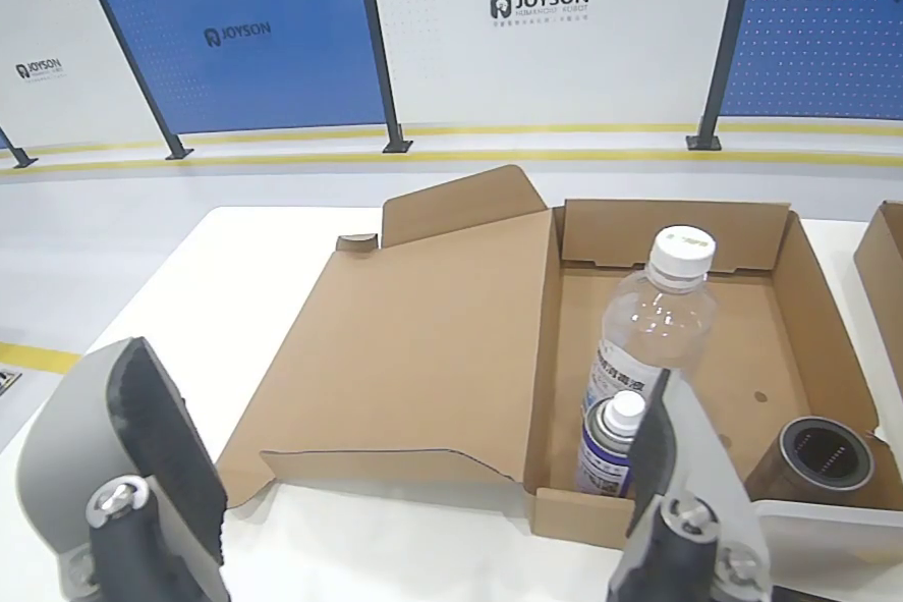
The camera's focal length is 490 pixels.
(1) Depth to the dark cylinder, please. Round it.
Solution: 11 inches
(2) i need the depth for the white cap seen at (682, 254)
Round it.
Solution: 10 inches
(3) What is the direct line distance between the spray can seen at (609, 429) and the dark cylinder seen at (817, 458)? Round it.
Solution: 6 inches
